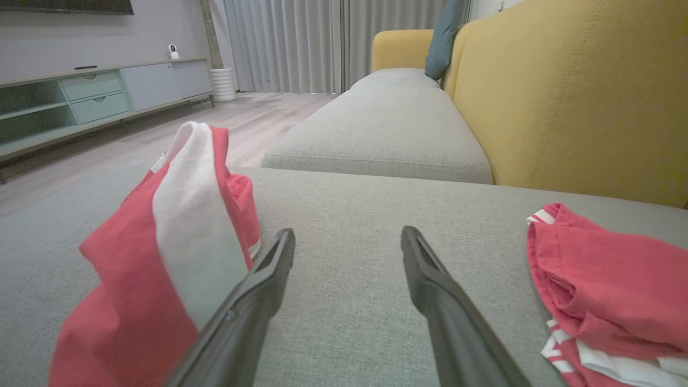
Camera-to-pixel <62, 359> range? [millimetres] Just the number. 144
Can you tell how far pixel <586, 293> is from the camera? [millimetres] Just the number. 153
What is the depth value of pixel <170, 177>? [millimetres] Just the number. 136
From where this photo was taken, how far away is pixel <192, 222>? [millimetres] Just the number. 132
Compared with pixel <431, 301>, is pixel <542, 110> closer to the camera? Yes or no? No.
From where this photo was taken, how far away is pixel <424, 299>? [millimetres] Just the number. 83
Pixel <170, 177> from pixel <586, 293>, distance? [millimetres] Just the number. 244
